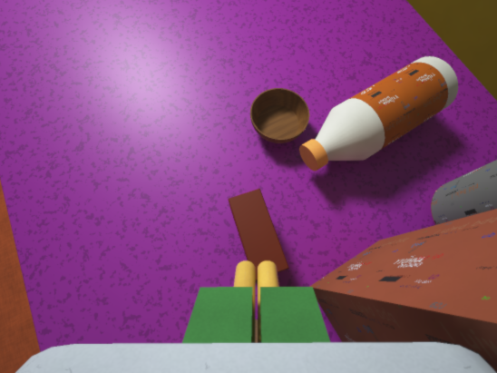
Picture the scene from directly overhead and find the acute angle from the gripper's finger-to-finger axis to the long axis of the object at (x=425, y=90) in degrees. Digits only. 33
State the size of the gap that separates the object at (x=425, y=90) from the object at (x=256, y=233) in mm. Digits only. 62
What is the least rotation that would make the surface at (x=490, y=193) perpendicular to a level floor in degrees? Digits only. 0
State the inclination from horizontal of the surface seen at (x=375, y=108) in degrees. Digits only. 0
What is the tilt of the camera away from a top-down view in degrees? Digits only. 18
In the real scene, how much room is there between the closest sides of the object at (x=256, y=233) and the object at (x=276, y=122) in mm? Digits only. 64
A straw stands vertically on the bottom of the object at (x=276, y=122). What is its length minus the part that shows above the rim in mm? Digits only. 21
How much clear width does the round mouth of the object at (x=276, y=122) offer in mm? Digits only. 63
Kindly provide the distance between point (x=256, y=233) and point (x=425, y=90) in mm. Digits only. 220
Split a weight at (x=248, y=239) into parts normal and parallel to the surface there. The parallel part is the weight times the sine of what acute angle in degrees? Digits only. 0
